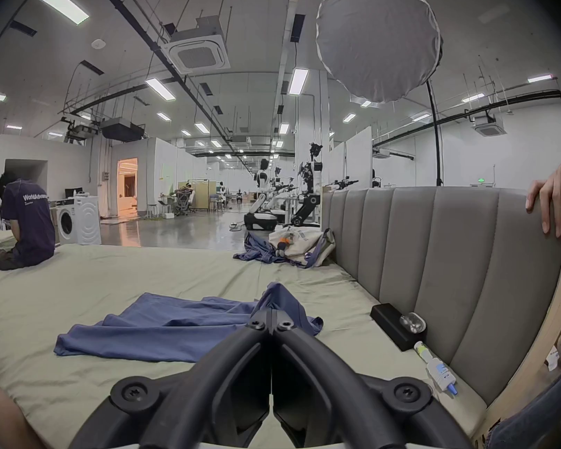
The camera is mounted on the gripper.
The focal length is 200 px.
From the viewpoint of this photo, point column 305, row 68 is 326.1 cm away.
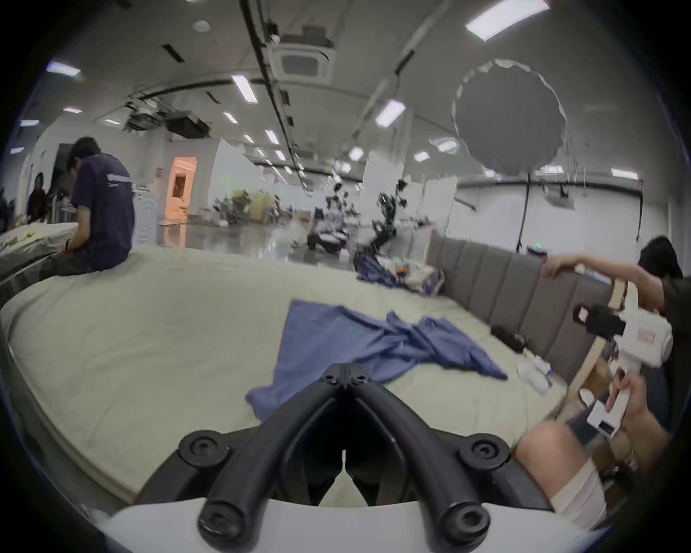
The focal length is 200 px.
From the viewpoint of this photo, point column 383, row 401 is 7.3 cm away.
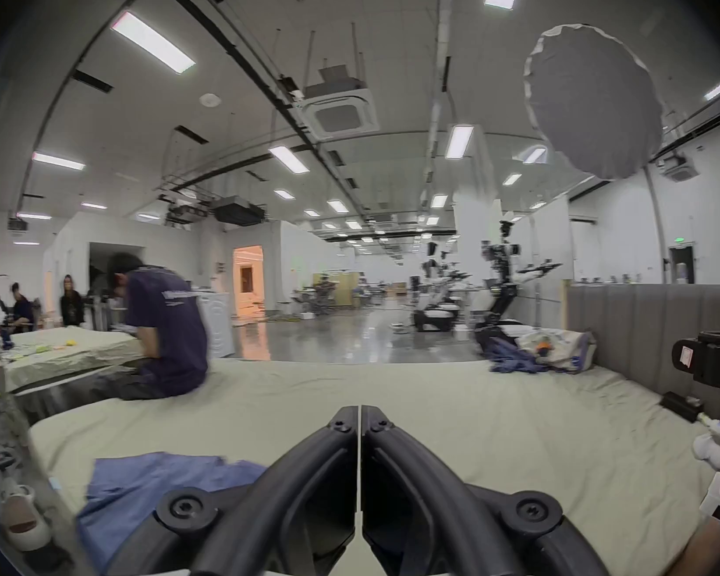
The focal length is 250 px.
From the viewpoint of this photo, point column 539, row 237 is 281.6 cm away.
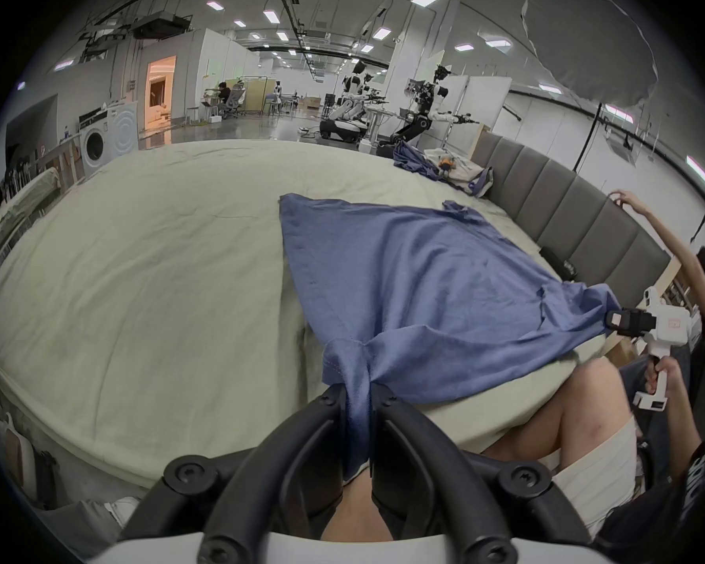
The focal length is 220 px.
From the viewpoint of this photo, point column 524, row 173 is 72.7 cm away.
